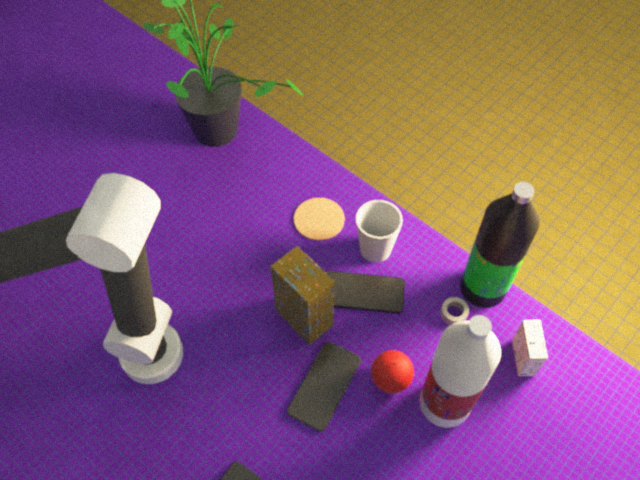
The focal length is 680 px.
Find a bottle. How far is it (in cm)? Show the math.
Location: (459, 371)
Edges: (432, 360), (487, 380)
Size in pixels = √((487 - 432)² + (380 - 360)²) = 59 px
Physical size ≈ 8.6 cm
Depth = focal length × physical size / size in pixels = 680 × 8.6 / 59 = 99.1 cm
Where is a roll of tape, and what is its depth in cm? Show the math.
Location: (454, 303)
Edges: (441, 311), (468, 311)
Size in pixels = 468 - 441 = 27 px
Physical size ≈ 5.0 cm
Depth = focal length × physical size / size in pixels = 680 × 5.0 / 27 = 125.9 cm
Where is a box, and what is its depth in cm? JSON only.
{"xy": [303, 294], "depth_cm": 109.1}
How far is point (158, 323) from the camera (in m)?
1.102
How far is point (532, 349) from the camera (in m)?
1.133
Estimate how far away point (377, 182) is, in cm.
226.4
